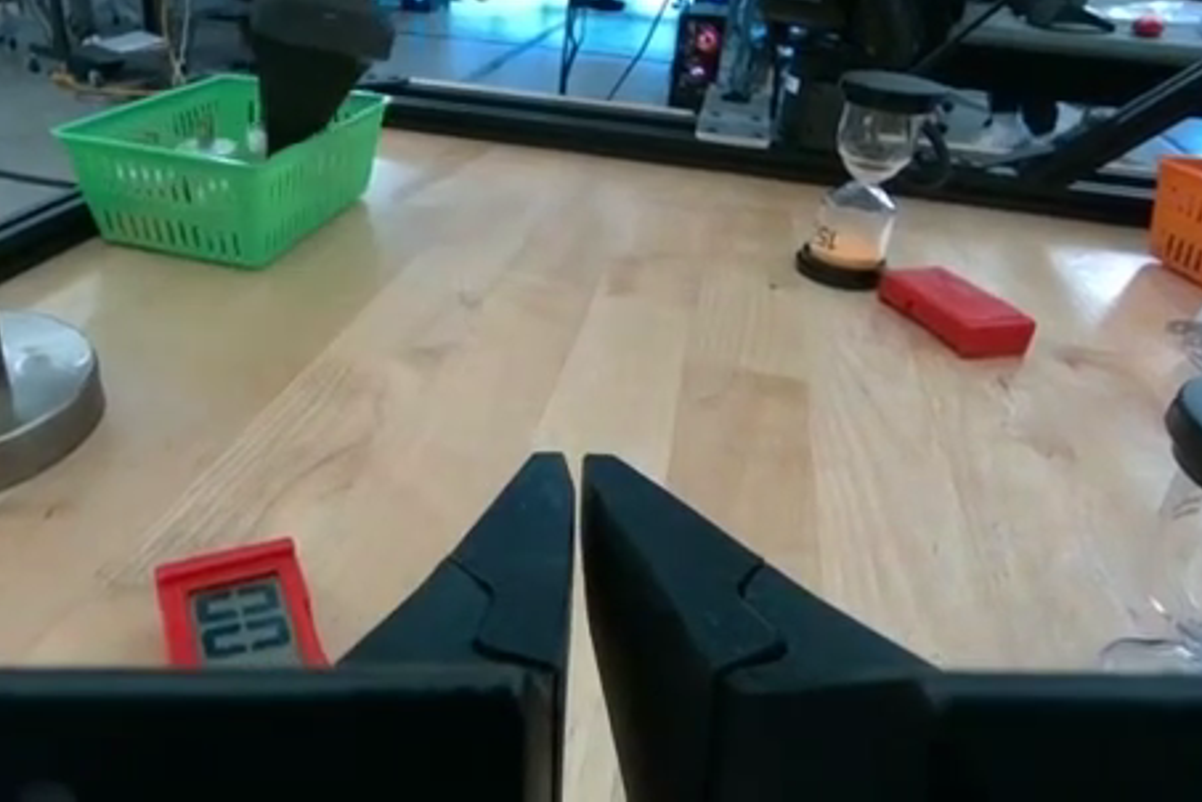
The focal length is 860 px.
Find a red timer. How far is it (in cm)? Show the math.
Pixel: (232, 593)
Edge pixels: (165, 629), (308, 601)
Size in the image = √((308 - 165)² + (629 - 601)²) = 146 px
Physical size ≈ 3.3 cm
Depth = focal length × physical size / size in the image = 860 × 3.3 / 146 = 19.4 cm
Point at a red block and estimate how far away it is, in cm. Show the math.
Pixel: (975, 322)
Edge pixels: (885, 274), (1022, 350)
Size in the image = √((1022 - 885)² + (350 - 274)²) = 157 px
Physical size ≈ 6.7 cm
Depth = focal length × physical size / size in the image = 860 × 6.7 / 157 = 36.7 cm
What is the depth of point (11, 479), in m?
0.259
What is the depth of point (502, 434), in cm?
29.9
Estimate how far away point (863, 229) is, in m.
0.423
